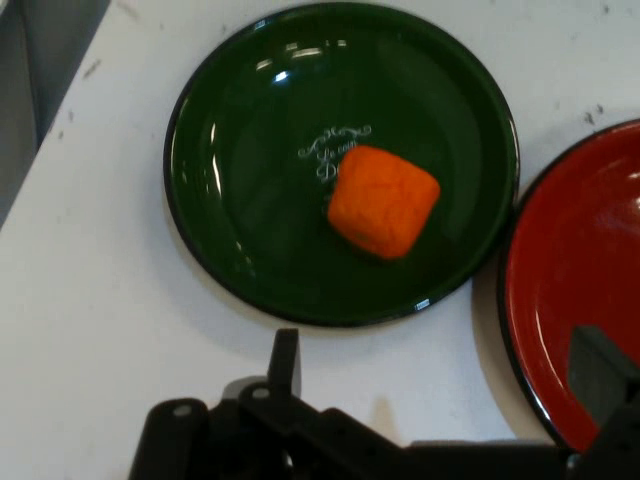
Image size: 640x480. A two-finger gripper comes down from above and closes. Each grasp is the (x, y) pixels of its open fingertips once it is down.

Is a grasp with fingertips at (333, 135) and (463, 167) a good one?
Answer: No

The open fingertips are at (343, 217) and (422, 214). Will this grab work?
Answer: No

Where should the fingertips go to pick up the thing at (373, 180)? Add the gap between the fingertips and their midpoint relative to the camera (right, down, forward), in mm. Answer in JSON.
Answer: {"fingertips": [[361, 271], [403, 155]], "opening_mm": 82, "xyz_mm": [38, -17, 370]}

